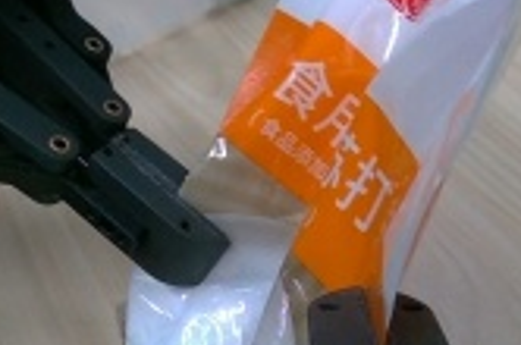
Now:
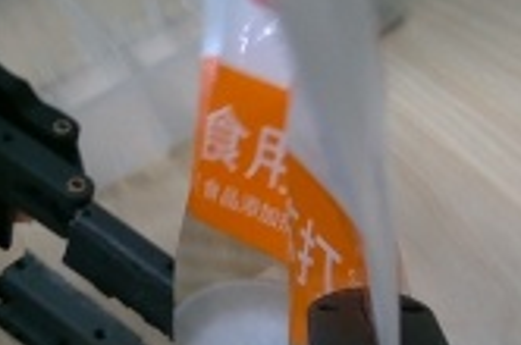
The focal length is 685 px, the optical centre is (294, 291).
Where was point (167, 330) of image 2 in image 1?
moved
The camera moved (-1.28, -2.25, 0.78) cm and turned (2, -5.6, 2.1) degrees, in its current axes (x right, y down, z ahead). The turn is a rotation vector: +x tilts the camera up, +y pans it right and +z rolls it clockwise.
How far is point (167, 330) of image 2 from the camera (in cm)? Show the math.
In image 1: it moved, so can't triangulate
Estimated depth ~ 19.5 cm
